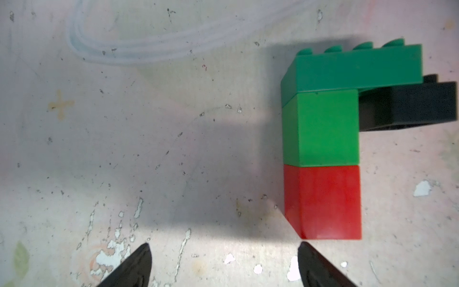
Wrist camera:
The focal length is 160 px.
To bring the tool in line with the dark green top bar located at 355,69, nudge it right.
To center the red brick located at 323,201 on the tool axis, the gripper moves 5.5 cm right and 2.6 cm up.
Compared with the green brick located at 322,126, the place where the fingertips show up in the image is lower.
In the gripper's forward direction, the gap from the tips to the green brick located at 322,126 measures 2.3 cm.
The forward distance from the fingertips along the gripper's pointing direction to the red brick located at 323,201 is 0.6 cm.
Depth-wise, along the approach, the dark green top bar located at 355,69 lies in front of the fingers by 3.4 cm.
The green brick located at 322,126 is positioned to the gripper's right.
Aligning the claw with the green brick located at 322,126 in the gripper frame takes 5.4 cm right and 6.0 cm up.
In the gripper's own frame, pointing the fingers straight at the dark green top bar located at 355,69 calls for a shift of 7.0 cm right and 8.7 cm up.
